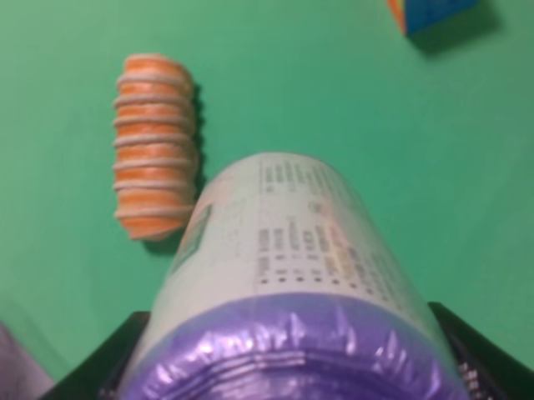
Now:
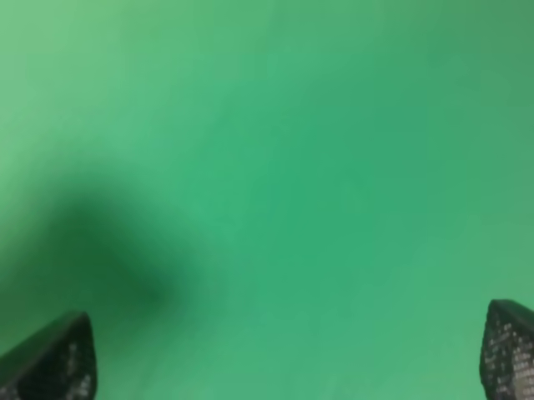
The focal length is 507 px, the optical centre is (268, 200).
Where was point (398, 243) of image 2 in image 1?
out of view
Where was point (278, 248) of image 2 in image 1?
out of view
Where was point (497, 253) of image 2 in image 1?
out of view
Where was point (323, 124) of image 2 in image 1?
out of view
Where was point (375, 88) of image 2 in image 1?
out of view
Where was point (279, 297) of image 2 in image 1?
out of view
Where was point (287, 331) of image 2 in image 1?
out of view
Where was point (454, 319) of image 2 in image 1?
out of view
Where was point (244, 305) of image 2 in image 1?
out of view
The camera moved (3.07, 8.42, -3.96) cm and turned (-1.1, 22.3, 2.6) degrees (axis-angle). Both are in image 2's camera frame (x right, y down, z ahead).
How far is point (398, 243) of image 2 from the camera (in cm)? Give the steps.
Match in image 1: out of view, so can't triangulate
Depth ≈ 43.6 cm
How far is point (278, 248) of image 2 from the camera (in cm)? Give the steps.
Match in image 1: out of view, so can't triangulate
Depth ≈ 42.0 cm
